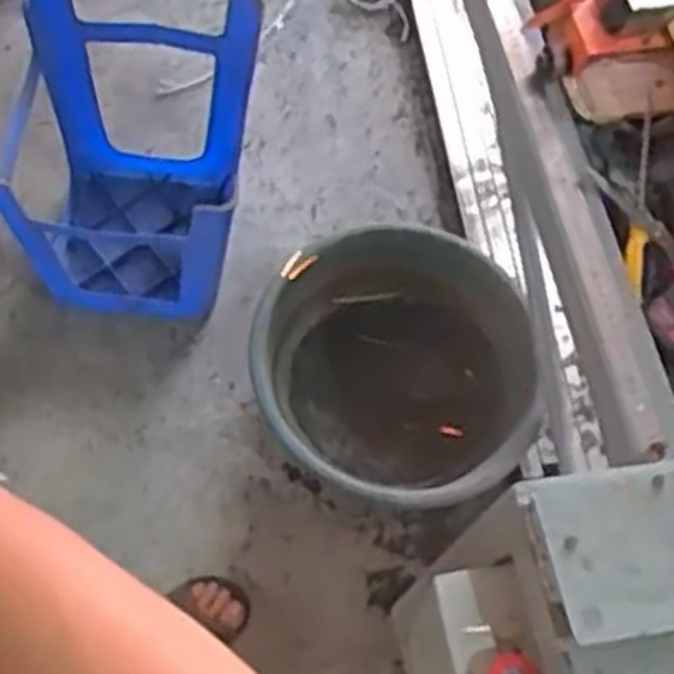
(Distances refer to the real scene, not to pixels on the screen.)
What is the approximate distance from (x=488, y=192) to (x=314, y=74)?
1.386ft

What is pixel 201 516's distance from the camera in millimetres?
1618

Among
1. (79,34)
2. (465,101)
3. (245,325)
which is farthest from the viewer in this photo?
(465,101)

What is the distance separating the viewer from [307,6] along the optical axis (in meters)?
1.937

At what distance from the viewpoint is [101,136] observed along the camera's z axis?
1685 millimetres

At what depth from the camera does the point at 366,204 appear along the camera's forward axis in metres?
1.752

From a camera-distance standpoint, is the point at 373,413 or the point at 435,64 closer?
the point at 373,413

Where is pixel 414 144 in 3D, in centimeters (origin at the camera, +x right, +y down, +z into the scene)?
(13.5, -33.7, 182.3)

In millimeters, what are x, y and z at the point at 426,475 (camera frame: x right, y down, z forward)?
(124, 195, 1551)

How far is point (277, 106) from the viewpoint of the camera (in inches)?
72.06

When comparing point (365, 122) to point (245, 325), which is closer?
point (245, 325)

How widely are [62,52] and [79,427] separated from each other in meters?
0.586

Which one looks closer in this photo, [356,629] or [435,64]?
[356,629]

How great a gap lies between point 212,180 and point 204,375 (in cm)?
32.0

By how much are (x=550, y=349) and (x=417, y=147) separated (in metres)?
0.498

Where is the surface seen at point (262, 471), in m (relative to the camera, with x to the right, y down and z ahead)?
(-0.116, 0.202, 1.608)

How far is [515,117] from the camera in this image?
1.075 m

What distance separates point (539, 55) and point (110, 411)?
2.929 ft

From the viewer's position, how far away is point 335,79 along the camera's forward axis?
188.0 cm

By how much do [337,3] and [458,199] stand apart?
50.8cm

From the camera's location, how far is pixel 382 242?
1.590m

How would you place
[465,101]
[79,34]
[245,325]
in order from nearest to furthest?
1. [79,34]
2. [245,325]
3. [465,101]

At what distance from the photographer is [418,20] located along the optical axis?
6.272ft
